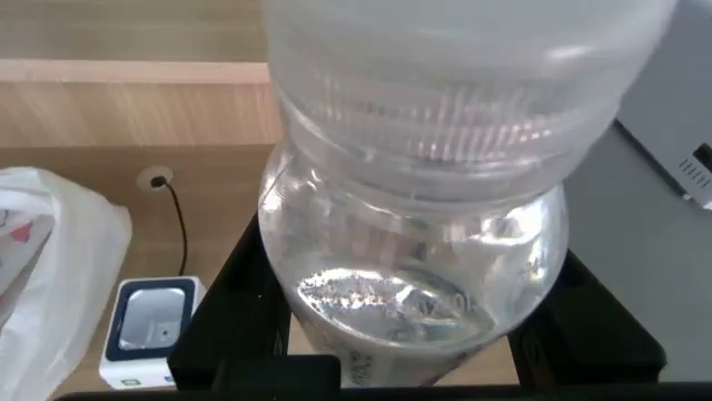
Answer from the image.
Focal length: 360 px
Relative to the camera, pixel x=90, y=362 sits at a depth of 439 millimeters.
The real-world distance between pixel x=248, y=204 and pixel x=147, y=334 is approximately 241 millimeters.
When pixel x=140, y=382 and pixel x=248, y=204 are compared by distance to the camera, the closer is pixel x=140, y=382.
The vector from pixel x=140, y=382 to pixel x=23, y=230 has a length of 280 millimeters.
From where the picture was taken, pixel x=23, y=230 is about 491 millimeters away.
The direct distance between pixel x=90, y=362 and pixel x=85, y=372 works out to 12 millimeters.
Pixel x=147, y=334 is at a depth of 407 millimeters.
